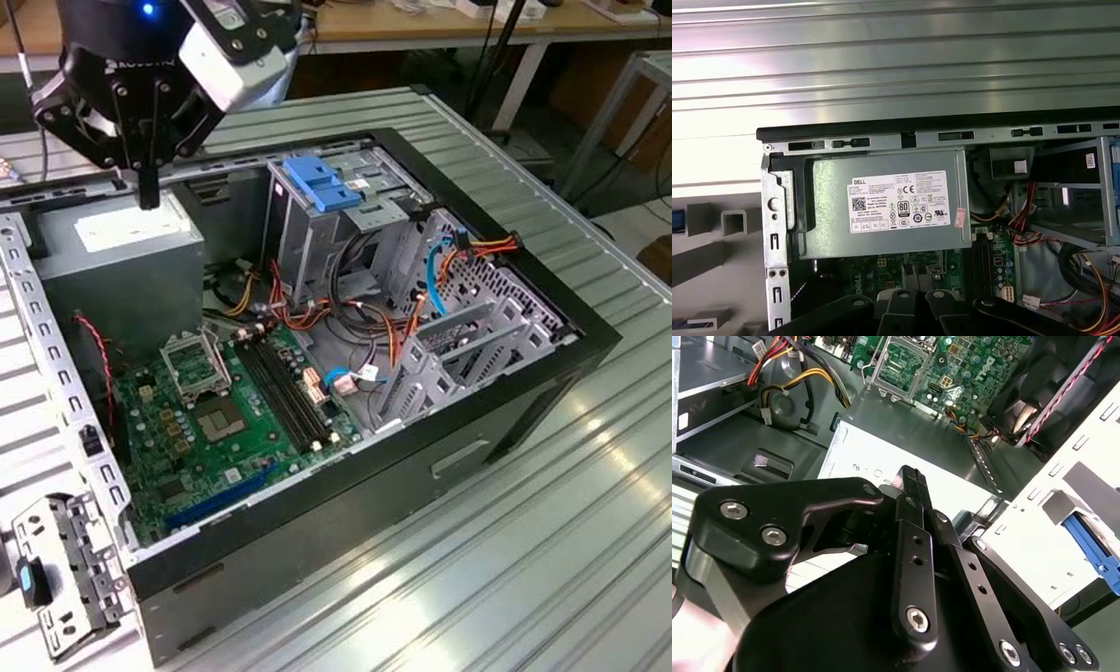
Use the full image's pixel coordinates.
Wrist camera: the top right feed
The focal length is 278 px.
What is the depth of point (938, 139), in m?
0.208
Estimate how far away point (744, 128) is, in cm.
37.3
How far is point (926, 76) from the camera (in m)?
0.381
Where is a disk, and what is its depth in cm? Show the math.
Pixel: (676, 220)
Edges: (678, 210), (678, 233)
Size in the image = 233 - 210 = 23 px
Real size ≈ 2.7 cm
Depth = focal length × real size / size in the image = 278 × 2.7 / 23 = 32.6 cm
